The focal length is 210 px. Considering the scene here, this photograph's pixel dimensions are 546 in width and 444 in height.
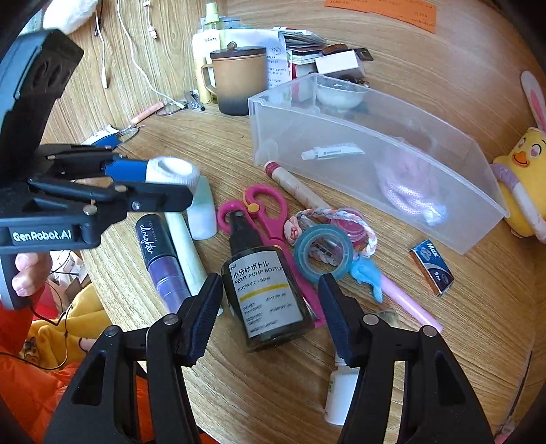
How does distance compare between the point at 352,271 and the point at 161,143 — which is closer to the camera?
the point at 352,271

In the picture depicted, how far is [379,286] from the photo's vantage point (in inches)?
5.10

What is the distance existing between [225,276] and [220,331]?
0.04 meters

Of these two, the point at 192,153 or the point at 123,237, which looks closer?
the point at 123,237

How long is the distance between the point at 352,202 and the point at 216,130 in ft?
0.72

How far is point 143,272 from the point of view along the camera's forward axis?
0.487 feet

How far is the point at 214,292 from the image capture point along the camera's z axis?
0.10 meters

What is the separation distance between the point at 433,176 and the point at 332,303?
0.13 m

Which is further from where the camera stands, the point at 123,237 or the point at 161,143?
the point at 161,143

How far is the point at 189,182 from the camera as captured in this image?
0.13m

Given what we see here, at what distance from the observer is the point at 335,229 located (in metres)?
0.13

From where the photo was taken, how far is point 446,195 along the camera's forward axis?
12.4 cm

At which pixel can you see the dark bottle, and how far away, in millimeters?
(266,294), 99 millimeters

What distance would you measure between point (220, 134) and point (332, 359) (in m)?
0.29

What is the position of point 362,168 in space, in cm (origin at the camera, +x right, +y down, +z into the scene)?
(7.9, -4.9, 16.1)

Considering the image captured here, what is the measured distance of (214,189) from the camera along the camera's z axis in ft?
0.67

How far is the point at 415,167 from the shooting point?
0.421 feet

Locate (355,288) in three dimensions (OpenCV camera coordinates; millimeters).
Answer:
(62, 45, 140)
